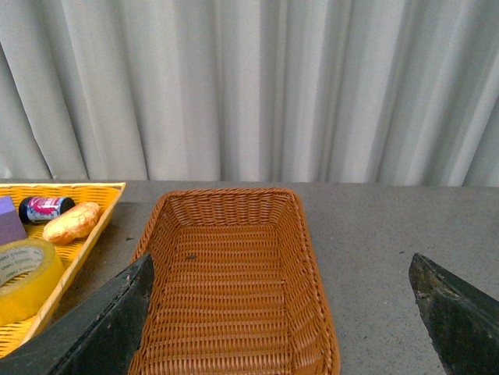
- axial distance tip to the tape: 18.8 centimetres.
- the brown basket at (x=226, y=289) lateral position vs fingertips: Left by 4.1 centimetres.
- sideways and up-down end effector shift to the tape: Left by 28.9 centimetres, down by 22.1 centimetres.
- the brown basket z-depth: 42.5 centimetres.
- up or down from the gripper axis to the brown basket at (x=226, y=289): Down.
